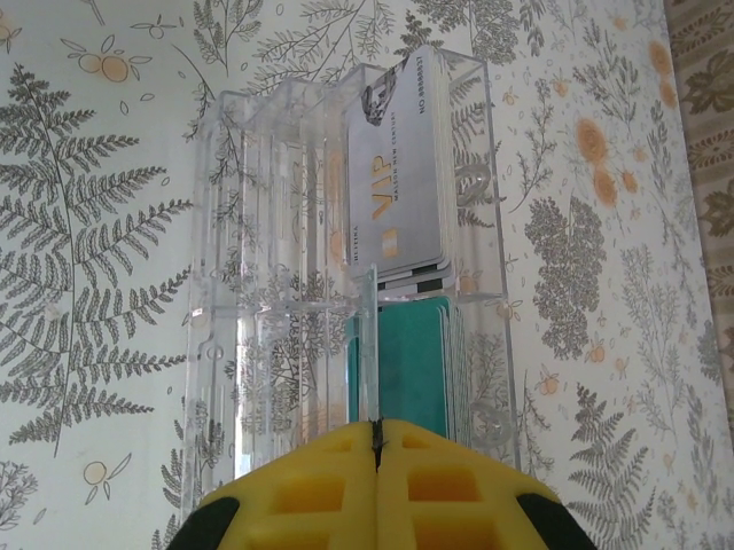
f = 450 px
<question>For this image, is the silver VIP card at (396, 195) less than 400 millimetres away from the camera? (yes/no)</question>
<answer>yes</answer>
<question>Work out how far the silver VIP card at (396, 195) is from the teal credit card at (413, 367).</question>
<answer>approximately 67 millimetres</answer>
<question>Guess how far pixel (257, 409) is from the lens.</question>
<answer>approximately 213 millimetres</answer>
<question>Distance, pixel (624, 69) to pixel (257, 409)?</question>
<answer>approximately 452 millimetres</answer>
<question>How far from the camera would you say the teal credit card at (413, 367) is?</question>
<answer>approximately 154 millimetres</answer>
<question>Report the point-to-point distance between pixel (649, 370) and pixel (79, 160).</question>
<answer>approximately 414 millimetres</answer>
<question>In terms of distance from the camera, does pixel (390, 322) exceed pixel (649, 370)? (yes/no)</question>
<answer>no</answer>
<question>How much distance separates the camera from pixel (79, 160)?</question>
<answer>approximately 196 millimetres</answer>
